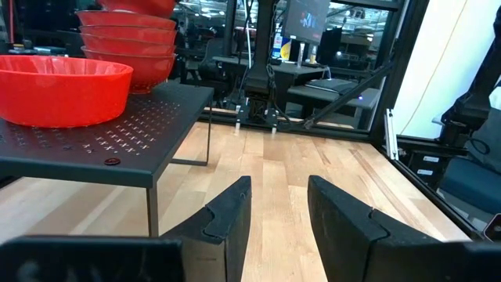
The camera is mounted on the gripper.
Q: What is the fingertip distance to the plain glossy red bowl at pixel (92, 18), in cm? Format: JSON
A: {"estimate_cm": 30.3}
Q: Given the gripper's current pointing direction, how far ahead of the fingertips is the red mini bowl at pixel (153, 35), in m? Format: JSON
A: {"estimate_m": 0.249}
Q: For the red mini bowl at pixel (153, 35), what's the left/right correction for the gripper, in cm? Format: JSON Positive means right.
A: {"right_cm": -13.6}
